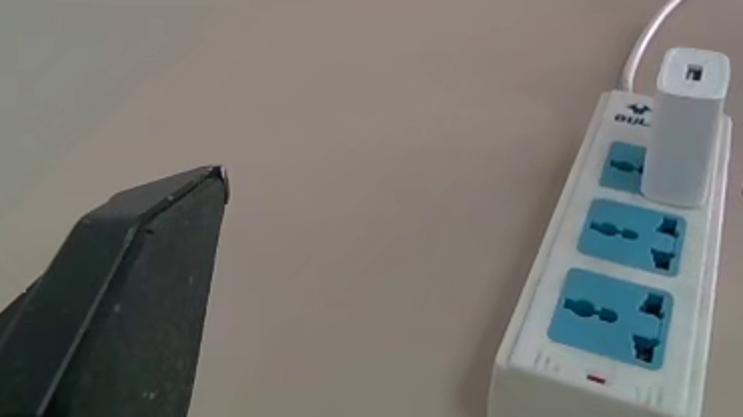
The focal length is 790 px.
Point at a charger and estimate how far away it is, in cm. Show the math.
Pixel: (687, 125)
Endpoints: (674, 205), (698, 51)
Span in pixels = √((698 - 674)² + (205 - 51)²) = 156 px
True span ≈ 5.7 cm
Depth = focal length · true span / span in pixels = 790 · 5.7 / 156 = 28.9 cm
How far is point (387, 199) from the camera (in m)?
0.35
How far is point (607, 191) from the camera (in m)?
0.30
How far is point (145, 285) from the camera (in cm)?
7.5
